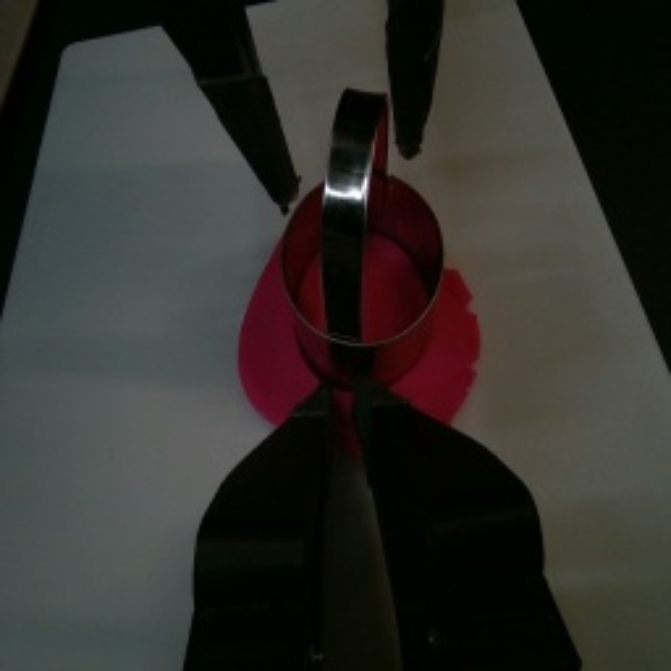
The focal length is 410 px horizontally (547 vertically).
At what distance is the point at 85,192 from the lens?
0.20m

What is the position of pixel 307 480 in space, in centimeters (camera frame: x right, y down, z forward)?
(-0.6, 2.3, 8.6)

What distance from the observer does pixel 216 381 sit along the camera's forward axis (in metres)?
0.16

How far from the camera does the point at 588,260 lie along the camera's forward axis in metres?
0.17

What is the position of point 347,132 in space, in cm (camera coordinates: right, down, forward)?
(0.3, -4.1, 11.0)

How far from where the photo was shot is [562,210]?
17.9cm

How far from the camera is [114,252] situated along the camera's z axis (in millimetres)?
189

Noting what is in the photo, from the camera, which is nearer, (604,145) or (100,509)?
(100,509)

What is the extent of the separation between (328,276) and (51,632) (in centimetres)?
13.0

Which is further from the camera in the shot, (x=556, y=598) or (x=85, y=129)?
(x=85, y=129)

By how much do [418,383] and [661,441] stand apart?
0.293 ft

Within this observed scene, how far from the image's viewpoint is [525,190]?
0.18m

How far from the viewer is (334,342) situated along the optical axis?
0.407 feet

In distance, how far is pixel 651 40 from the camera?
0.689ft

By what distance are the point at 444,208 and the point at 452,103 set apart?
5.1cm

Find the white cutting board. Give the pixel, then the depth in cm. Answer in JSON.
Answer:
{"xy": [108, 266], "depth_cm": 18.7}

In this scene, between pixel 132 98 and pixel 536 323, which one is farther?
pixel 132 98

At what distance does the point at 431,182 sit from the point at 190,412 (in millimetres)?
130
